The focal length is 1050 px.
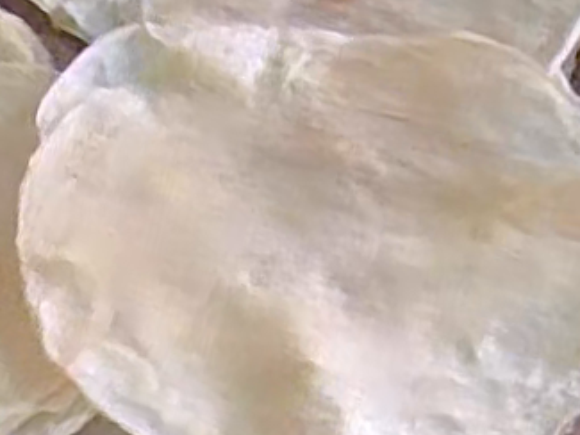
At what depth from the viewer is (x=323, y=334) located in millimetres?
588

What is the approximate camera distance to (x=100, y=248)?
626 mm

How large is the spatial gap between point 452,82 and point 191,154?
0.581ft

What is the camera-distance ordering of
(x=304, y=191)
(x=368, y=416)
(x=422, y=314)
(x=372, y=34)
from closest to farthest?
1. (x=368, y=416)
2. (x=422, y=314)
3. (x=304, y=191)
4. (x=372, y=34)

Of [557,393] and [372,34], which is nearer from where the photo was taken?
[557,393]

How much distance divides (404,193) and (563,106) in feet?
0.388

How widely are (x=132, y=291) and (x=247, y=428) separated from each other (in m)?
0.116

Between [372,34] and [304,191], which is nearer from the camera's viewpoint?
[304,191]

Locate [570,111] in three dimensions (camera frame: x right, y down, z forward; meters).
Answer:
(0.176, -0.067, 0.677)

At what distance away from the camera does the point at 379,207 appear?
655 millimetres

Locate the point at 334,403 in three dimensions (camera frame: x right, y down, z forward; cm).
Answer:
(2.3, 9.7, 54.9)

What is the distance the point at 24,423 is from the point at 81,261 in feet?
0.356

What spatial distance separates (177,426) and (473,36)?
1.115 feet

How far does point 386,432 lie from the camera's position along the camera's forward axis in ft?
1.774

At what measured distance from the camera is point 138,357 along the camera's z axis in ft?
1.887

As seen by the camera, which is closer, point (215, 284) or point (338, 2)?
point (215, 284)

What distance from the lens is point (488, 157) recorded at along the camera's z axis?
658 millimetres

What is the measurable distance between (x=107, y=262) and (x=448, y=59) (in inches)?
10.44

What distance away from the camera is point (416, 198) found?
652mm

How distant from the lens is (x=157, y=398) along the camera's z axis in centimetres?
55.9

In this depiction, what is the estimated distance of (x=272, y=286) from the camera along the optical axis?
616mm

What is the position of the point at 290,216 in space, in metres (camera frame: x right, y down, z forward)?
(0.000, -0.001, 0.653)

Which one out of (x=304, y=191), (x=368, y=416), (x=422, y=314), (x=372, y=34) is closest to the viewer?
(x=368, y=416)
